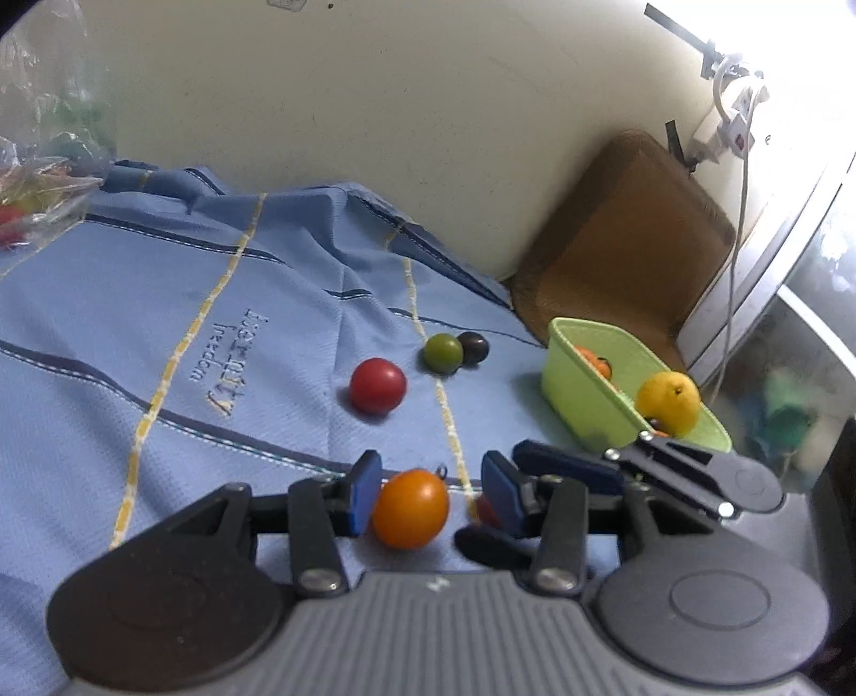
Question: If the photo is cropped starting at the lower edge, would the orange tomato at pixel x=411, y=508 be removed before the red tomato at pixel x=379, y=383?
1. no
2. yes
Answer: 2. yes

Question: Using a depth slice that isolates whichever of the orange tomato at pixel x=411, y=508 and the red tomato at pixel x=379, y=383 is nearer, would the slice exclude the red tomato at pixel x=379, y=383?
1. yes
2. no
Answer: 1. yes

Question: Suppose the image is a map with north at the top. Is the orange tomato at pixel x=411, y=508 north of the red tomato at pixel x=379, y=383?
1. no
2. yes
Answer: 1. no

